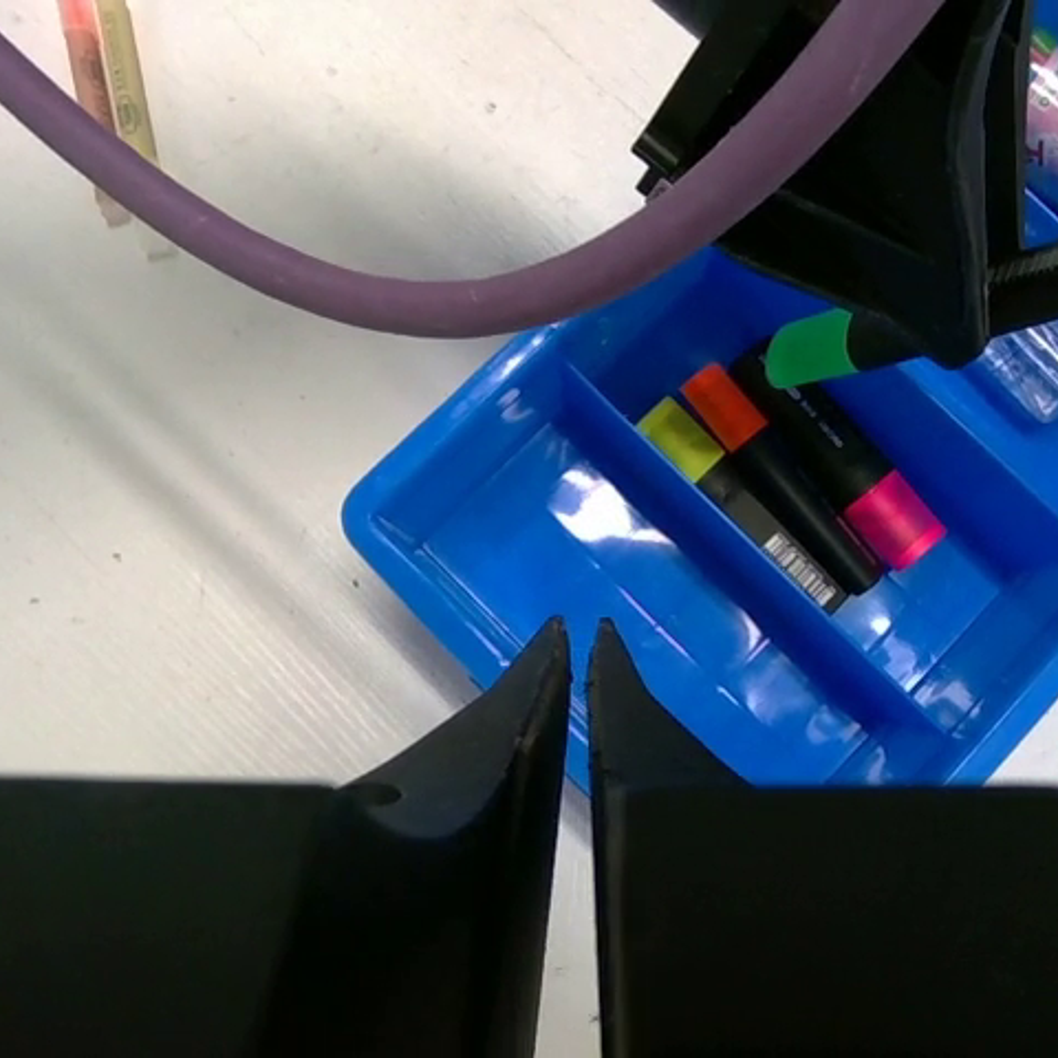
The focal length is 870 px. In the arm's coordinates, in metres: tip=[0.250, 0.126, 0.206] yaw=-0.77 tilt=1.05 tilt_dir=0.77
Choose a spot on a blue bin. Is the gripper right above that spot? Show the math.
Blue bin: pixel (523, 508)
Where the gripper would land: (575, 661)
Offset right in the picture ≈ -0.022 m
Offset up in the picture ≈ 0.060 m
Picture right, in the arm's axes = (cos(yaw), sin(yaw)) = (cos(-0.77), sin(-0.77)) = (0.718, -0.696)
Picture up, in the arm's axes = (-sin(yaw), cos(yaw)) = (0.696, 0.718)
Move = offset right × picture right + offset up × picture up = -0.022 × (0.718, -0.696) + 0.060 × (0.696, 0.718) = (0.026, 0.058) m
Goal = tip + move = (0.250, 0.126) + (0.026, 0.058) = (0.276, 0.184) m
Length of the move = √(0.026² + 0.058²) = 0.064 m
Lined up (within 0.02 m)? 0.064 ≥ 0.02, so no
